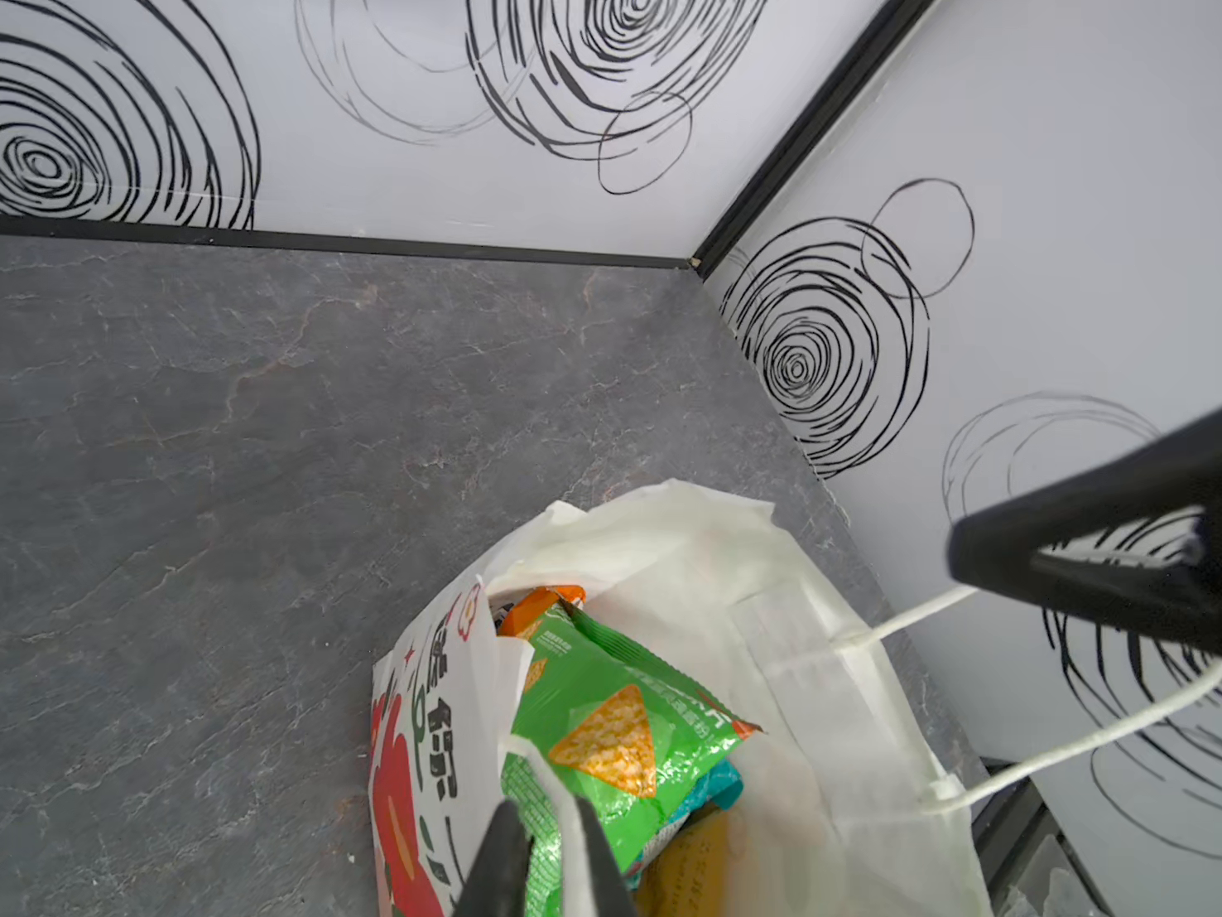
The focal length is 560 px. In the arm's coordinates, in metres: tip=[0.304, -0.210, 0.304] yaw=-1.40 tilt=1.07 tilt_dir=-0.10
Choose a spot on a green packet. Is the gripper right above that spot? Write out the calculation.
Green packet: at (626, 726)
Going straight down, the gripper lands at: (324, 850)
Gap right in the image ~ 0.080 m
Gap up in the image ~ 0.037 m
Image right, in the arm's axes = (cos(yaw), sin(yaw)) = (cos(-1.40), sin(-1.40)) = (0.170, -0.985)
Image up, in the arm's axes = (-sin(yaw), cos(yaw)) = (0.985, 0.170)
Move = gap right * image right + gap up * image up = 0.080 * (0.170, -0.985) + 0.037 * (0.985, 0.170) = (0.050, -0.073) m
New position = tip + move = (0.304, -0.210) + (0.050, -0.073) = (0.354, -0.283) m
Distance to move = sqrt(0.050**2 + (-0.073)**2) = 0.088 m
Lined up (within 0.02 m)? 0.088 >= 0.02, so no
